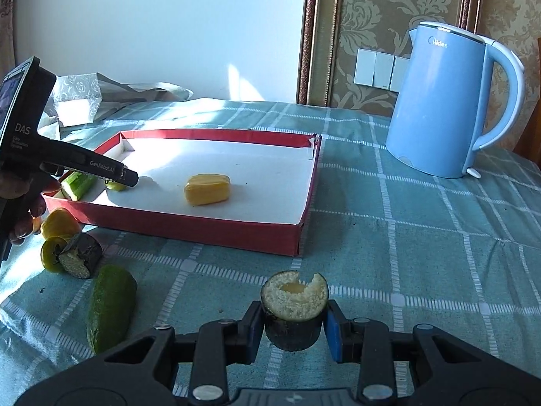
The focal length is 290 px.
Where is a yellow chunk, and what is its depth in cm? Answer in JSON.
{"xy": [204, 189], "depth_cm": 28.4}
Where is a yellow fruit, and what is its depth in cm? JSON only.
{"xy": [60, 224], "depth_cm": 21.7}
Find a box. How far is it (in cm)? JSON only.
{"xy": [268, 168], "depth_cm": 35.6}
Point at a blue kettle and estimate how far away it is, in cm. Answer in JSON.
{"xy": [436, 135], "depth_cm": 36.9}
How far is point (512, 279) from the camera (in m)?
0.24
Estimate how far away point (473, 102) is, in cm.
32.3
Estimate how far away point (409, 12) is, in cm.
47.1
